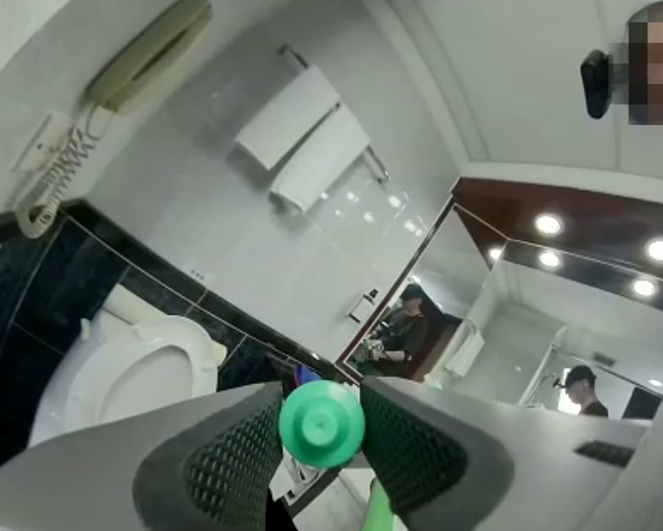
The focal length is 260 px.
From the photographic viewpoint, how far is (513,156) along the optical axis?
1051mm

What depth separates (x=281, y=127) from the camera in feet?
2.248

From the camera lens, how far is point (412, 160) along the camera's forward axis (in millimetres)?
1125

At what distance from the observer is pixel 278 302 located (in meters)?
0.953

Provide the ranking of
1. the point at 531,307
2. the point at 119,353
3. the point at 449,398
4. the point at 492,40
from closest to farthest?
the point at 449,398, the point at 119,353, the point at 492,40, the point at 531,307

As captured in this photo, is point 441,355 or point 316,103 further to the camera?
point 441,355

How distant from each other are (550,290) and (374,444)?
2420mm

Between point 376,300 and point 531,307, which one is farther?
point 531,307

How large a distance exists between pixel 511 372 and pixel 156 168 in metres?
2.791

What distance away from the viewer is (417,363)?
5.065ft

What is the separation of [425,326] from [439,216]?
2.102ft

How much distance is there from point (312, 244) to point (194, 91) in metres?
0.645

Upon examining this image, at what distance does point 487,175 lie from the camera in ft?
3.948

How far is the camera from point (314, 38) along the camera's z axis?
0.722 m

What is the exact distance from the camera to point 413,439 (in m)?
0.078

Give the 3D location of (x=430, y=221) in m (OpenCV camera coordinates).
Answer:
(0.525, -0.227, 1.308)

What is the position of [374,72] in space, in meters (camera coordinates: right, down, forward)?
(0.183, -0.780, 0.887)
